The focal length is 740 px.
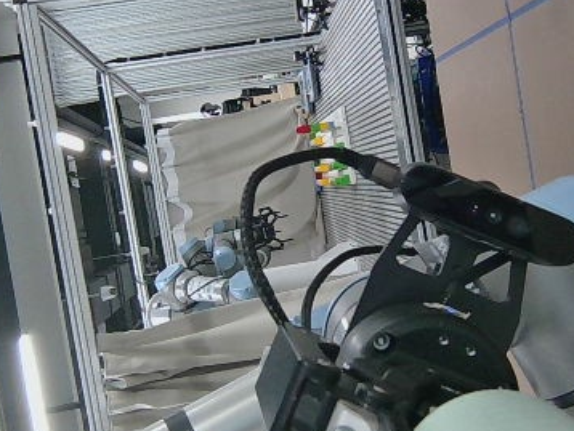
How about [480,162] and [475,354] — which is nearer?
[475,354]

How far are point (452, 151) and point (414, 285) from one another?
1.091m

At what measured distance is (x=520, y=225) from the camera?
33.7 centimetres

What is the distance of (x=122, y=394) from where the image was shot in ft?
6.501

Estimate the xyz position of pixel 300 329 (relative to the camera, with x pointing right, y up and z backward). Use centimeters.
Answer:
(0.7, -5.5, -36.1)

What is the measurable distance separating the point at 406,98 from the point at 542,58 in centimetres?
111.0

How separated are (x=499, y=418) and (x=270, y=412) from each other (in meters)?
0.110

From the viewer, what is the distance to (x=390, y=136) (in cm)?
210.4

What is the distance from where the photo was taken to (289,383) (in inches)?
11.64

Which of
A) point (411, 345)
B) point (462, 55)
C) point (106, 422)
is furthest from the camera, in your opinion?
point (106, 422)

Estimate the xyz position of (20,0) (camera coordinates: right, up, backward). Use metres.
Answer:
(-0.723, 0.585, -2.054)

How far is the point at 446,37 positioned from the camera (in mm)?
1308

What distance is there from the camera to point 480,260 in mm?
360

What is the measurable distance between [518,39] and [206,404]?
0.669 meters

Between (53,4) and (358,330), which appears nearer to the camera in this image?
(358,330)

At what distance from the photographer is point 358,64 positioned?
7.861 ft

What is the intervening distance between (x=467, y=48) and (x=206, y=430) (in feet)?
2.796

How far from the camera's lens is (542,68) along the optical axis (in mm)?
934

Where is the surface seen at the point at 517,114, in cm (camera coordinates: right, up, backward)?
(33.2, 14.6, -104.7)

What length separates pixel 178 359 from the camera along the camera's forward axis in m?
2.020

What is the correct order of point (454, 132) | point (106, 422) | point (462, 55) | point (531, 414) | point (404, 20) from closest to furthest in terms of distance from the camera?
point (531, 414), point (462, 55), point (454, 132), point (106, 422), point (404, 20)

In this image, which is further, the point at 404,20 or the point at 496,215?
the point at 404,20

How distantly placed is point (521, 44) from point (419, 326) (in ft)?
2.496
